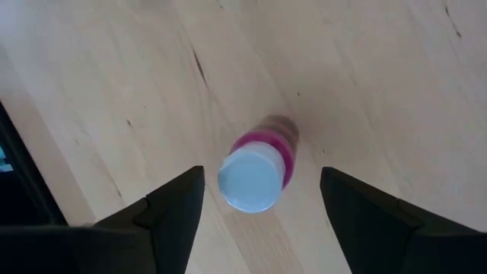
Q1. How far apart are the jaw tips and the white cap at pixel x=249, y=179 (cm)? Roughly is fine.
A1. About 1 cm straight-line.

